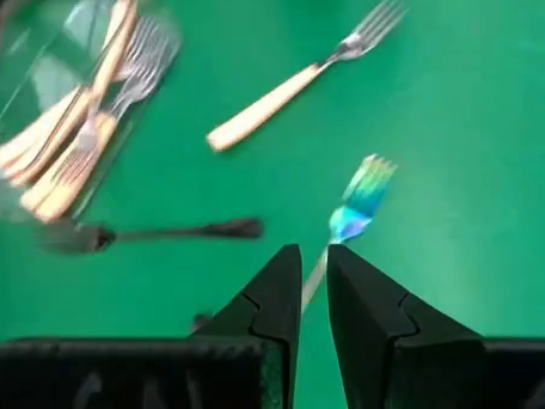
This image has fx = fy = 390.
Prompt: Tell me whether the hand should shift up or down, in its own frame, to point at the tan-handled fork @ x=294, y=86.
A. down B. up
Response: B. up

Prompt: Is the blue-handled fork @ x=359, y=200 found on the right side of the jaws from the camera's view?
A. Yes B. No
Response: A. Yes

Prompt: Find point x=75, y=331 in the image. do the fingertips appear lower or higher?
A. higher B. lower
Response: A. higher

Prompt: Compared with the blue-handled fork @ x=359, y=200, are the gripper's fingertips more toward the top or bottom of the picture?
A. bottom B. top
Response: A. bottom

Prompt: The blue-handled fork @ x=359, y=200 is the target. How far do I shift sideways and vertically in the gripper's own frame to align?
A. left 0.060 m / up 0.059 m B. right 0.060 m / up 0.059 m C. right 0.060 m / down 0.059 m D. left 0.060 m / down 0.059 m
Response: C. right 0.060 m / down 0.059 m

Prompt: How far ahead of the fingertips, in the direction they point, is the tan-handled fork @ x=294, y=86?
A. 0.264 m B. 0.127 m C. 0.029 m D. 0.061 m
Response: A. 0.264 m

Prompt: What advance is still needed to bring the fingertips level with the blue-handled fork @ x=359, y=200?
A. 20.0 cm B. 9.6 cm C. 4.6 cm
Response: A. 20.0 cm

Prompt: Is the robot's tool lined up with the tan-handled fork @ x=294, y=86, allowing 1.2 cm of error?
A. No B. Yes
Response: A. No

